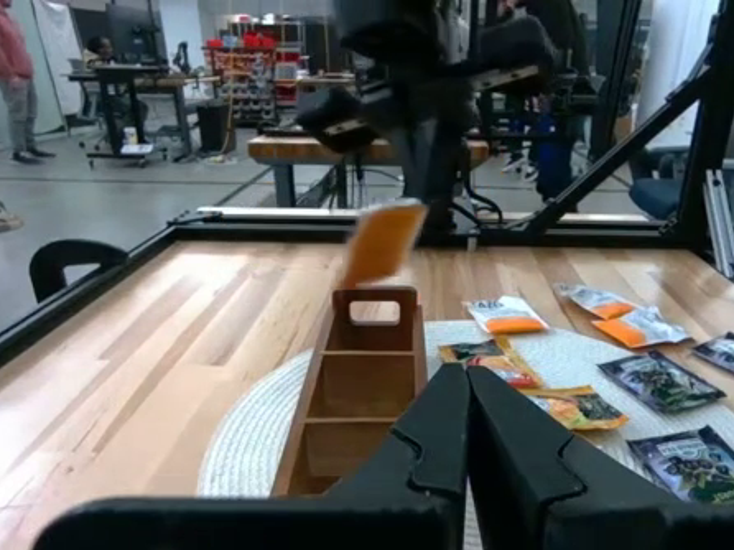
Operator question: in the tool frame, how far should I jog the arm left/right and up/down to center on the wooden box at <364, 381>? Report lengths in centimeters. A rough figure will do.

left 5 cm, down 13 cm

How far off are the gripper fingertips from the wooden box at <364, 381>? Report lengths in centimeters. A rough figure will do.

28 cm

